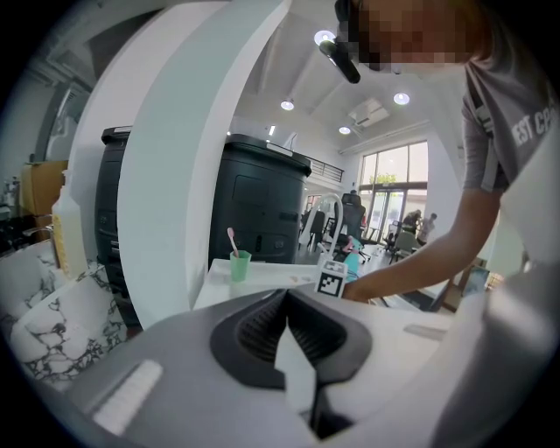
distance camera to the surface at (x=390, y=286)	9.5 inches
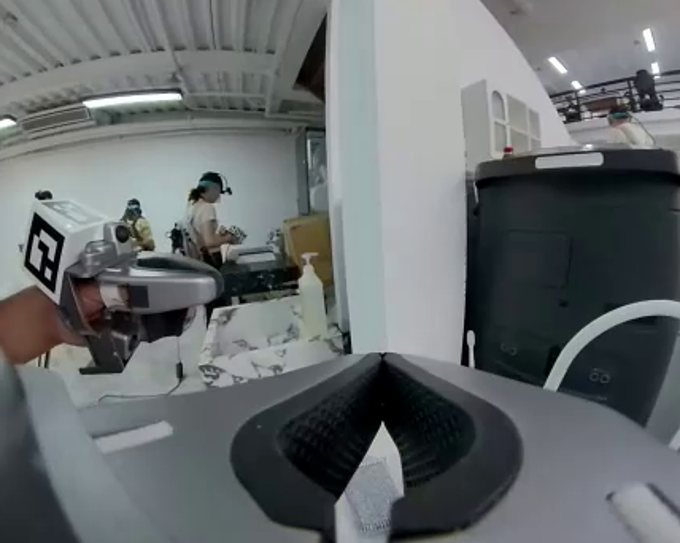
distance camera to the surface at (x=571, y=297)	14.9 inches
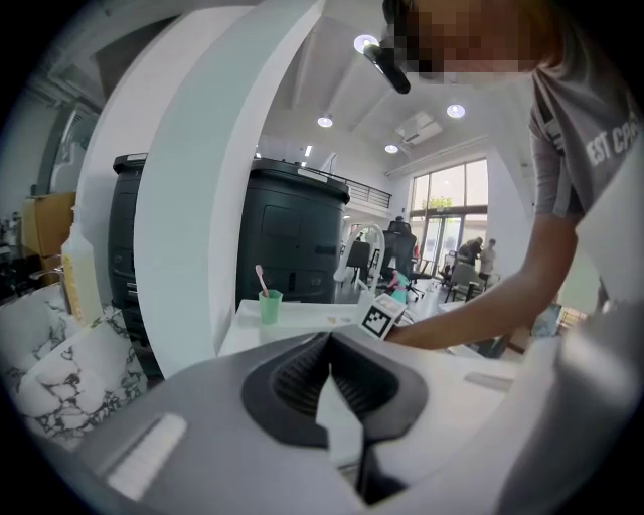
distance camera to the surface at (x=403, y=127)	159.7 inches
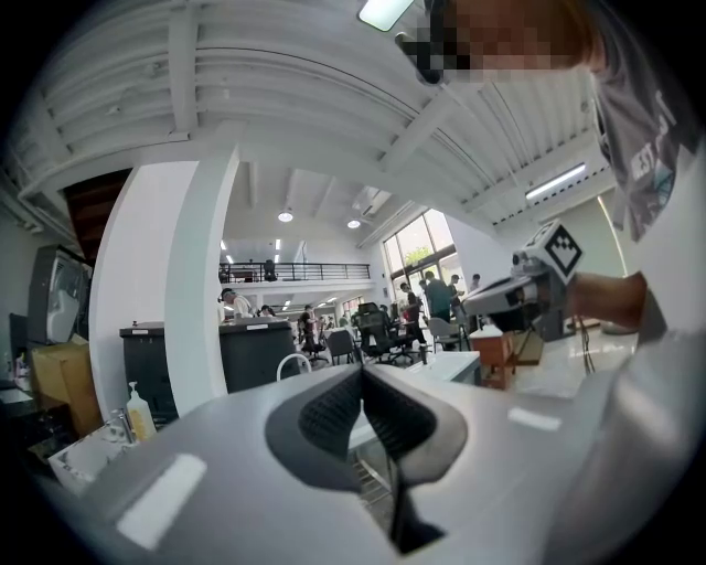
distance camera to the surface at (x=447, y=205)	96.7 inches
